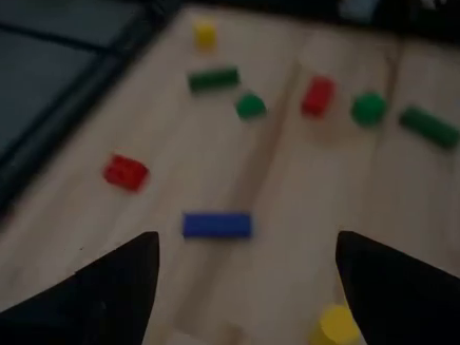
- required jaw opening for the red block located at 125,172 (centimeters): 3.3
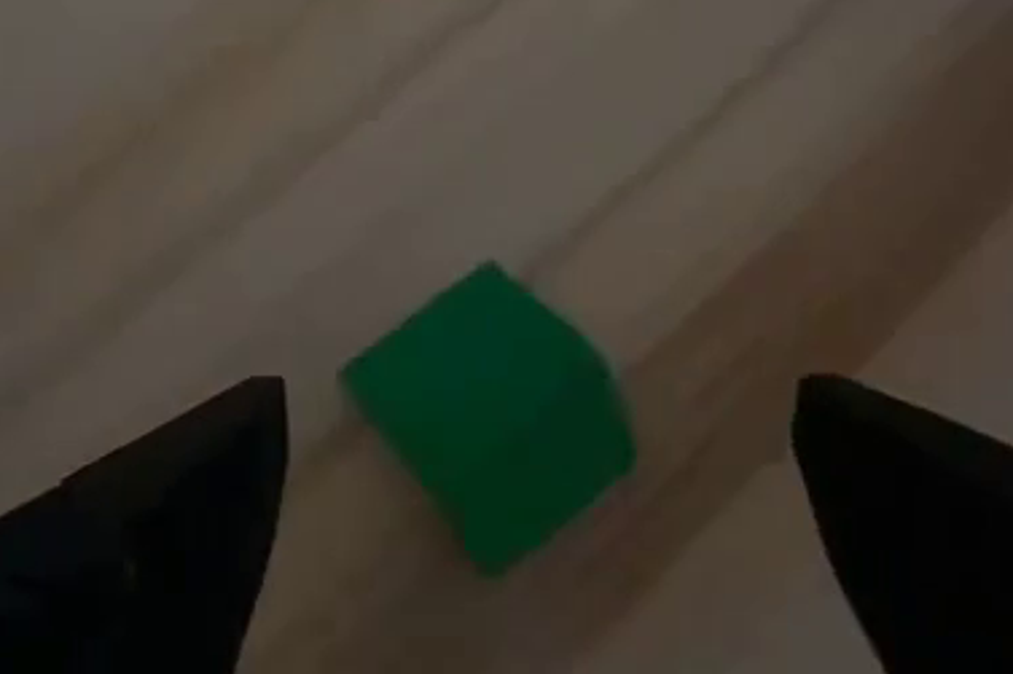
- required jaw opening for the small green block located at 479,385 (centimeters): 3.3
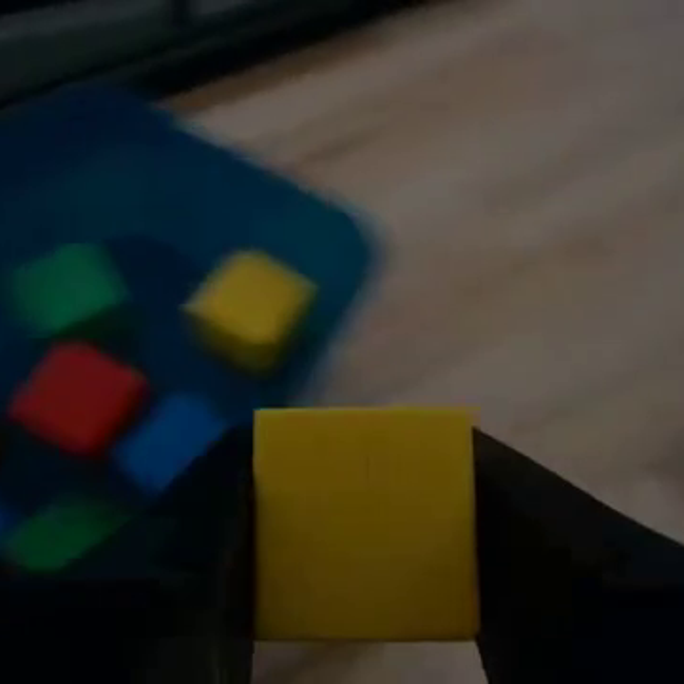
- required jaw opening for the red cube located at 80,396 (centimeters): 3.4
